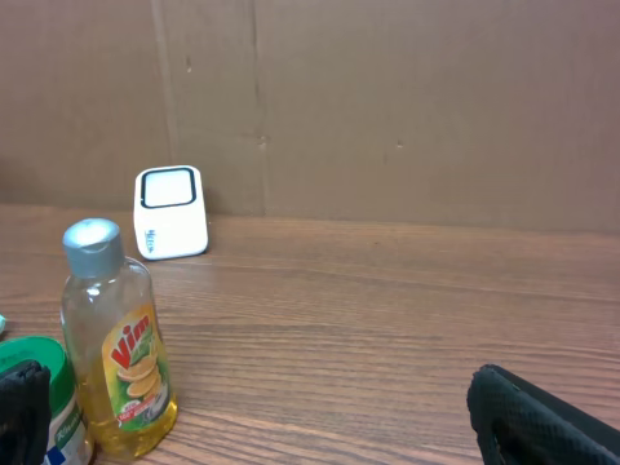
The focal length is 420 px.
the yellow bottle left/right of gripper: left
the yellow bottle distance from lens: 248 millimetres
